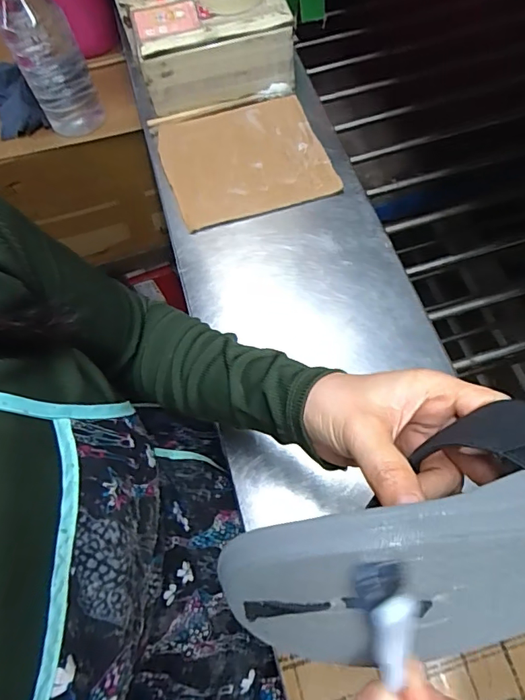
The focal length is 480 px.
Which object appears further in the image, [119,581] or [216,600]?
[216,600]

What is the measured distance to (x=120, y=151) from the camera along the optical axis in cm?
80.8

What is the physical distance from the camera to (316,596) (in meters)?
0.198

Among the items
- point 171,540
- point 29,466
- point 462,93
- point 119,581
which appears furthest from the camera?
point 462,93

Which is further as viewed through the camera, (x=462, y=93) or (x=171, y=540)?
(x=462, y=93)

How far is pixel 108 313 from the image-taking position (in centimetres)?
35.0

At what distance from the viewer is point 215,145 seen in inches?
24.20

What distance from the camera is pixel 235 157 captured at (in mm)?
602

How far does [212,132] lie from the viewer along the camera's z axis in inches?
24.52

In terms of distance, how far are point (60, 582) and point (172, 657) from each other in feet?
0.698

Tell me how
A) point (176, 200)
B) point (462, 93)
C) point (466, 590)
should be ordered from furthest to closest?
point (462, 93)
point (176, 200)
point (466, 590)

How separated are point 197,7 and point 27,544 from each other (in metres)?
0.641

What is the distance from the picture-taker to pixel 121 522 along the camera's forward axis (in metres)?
0.256

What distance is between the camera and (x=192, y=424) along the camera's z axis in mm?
501

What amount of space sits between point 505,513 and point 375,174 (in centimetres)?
73.1

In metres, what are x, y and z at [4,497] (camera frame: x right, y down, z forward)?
(-0.111, 0.064, 0.213)

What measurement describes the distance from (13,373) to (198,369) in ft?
0.446

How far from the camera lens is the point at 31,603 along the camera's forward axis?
0.216 meters

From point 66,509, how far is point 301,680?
0.824ft

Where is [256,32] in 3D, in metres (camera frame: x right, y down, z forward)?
(-0.006, -0.384, 0.580)

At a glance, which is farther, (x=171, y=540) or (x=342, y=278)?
(x=342, y=278)

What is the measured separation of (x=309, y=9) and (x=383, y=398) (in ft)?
2.301

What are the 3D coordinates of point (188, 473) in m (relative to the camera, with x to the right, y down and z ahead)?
(-0.071, 0.118, 0.467)
